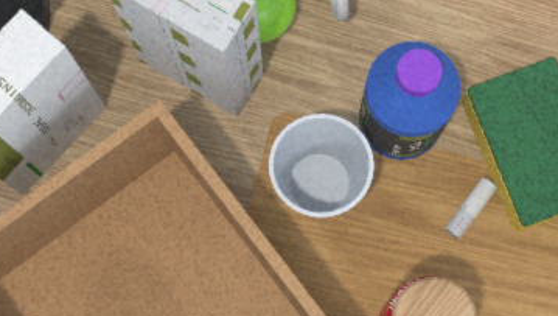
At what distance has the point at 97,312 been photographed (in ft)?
2.912

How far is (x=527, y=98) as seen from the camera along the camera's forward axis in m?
0.878

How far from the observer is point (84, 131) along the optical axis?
92.0cm

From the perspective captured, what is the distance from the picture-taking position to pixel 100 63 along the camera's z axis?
0.930 meters

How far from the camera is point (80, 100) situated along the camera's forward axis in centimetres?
85.9

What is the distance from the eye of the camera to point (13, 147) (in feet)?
2.670

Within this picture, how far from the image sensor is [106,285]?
0.891 m
